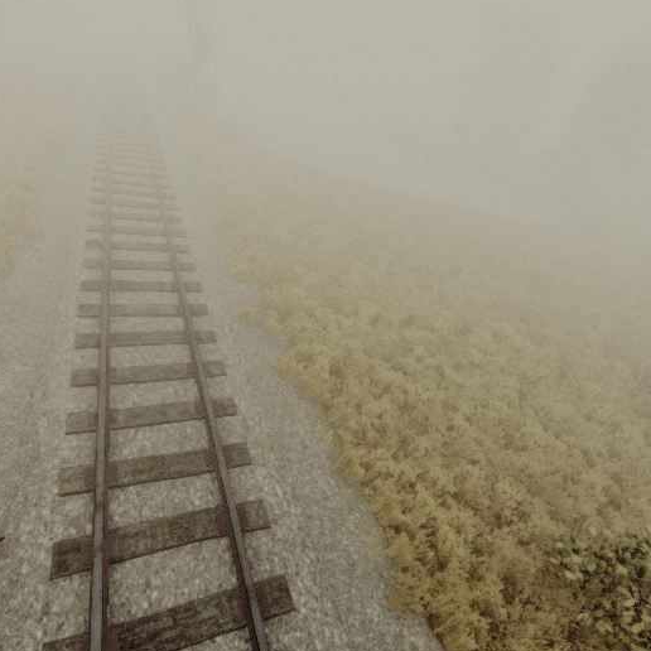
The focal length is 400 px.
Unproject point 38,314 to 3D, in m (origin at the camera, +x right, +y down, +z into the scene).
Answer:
(-5.63, -0.19, 7.84)

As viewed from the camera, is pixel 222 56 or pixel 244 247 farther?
pixel 222 56

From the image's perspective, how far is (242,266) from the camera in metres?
10.8

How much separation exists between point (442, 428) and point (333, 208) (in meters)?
11.9

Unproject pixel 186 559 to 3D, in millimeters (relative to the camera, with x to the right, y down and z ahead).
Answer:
(-1684, 2828, 4633)

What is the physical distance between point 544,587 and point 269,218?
44.3 feet

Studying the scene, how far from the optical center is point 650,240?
28.3 m

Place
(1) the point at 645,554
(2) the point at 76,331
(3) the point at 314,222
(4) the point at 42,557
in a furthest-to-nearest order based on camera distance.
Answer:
(3) the point at 314,222 → (2) the point at 76,331 → (1) the point at 645,554 → (4) the point at 42,557

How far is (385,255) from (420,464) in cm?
941

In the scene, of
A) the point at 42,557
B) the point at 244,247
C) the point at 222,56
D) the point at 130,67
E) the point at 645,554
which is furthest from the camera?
the point at 222,56

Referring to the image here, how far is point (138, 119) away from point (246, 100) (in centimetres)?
2446

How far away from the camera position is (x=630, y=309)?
53.1 feet

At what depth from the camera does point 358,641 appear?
4468mm

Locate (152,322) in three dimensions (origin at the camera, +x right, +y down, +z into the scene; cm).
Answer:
(-356, -4, 823)

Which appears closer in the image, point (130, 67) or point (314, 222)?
point (314, 222)

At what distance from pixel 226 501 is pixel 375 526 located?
2.32 meters

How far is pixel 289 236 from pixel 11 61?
27.4 m

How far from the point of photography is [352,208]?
1887 centimetres

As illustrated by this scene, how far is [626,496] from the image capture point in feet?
25.8

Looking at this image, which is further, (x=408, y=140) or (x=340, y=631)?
(x=408, y=140)
